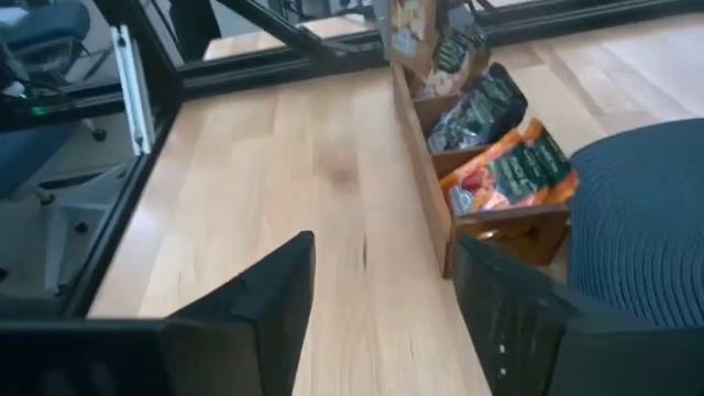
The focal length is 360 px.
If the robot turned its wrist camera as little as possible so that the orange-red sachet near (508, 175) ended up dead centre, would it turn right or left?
Right.
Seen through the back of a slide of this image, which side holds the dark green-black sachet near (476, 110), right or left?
Left.
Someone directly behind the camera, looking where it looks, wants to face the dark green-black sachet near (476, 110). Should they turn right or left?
Right.
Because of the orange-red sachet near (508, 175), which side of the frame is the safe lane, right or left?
Left.
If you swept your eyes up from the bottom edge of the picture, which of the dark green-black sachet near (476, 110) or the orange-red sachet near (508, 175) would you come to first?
The orange-red sachet.
